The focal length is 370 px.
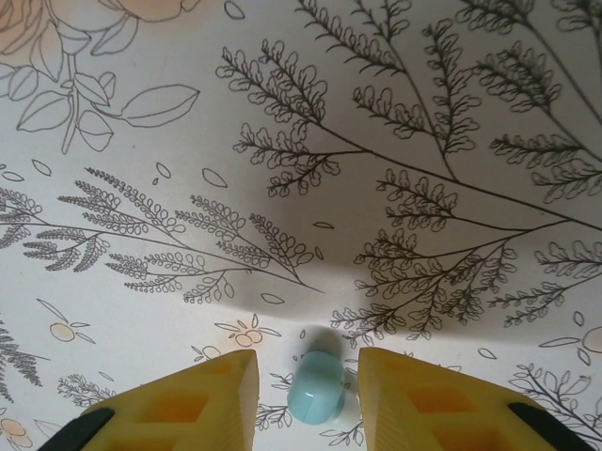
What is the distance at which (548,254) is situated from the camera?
8.6 cm

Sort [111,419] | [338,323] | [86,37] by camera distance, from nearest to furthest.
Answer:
[111,419]
[86,37]
[338,323]

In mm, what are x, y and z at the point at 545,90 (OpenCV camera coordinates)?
(48, -27, 72)

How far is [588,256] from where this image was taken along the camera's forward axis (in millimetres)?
85

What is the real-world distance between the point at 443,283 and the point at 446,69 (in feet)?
0.17

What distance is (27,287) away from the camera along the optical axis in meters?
0.12

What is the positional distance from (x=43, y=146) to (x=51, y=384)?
0.305 ft

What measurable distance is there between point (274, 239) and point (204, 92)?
39 mm

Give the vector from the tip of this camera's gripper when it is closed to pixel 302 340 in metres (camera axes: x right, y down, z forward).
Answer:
(-0.002, -0.002, 0.015)

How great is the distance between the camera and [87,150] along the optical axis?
0.303 ft

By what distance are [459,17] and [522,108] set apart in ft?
0.07

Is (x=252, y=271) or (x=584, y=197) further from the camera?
(x=252, y=271)

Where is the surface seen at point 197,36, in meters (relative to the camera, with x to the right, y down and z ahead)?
(-0.023, -0.040, 0.077)

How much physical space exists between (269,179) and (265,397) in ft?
0.25

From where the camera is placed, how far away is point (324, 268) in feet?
0.32

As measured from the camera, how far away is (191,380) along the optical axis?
0.07 m

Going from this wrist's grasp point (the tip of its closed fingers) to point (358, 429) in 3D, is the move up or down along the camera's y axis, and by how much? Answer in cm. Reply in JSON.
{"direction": "down", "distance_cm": 3.2}

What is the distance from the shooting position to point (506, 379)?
103 millimetres

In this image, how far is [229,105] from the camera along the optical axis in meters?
0.08

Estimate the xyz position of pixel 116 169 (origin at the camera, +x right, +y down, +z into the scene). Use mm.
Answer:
(-48, -14, 93)

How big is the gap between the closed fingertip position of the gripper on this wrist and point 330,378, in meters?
0.01

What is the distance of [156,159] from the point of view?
0.09 metres

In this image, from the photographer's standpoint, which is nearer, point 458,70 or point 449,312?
point 458,70

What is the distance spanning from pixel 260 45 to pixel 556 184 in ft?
0.23

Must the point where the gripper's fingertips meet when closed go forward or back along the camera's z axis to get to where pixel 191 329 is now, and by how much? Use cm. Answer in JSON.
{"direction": "forward", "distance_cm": 1.9}

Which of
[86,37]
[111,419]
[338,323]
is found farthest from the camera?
[338,323]

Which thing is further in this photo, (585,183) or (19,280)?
(19,280)
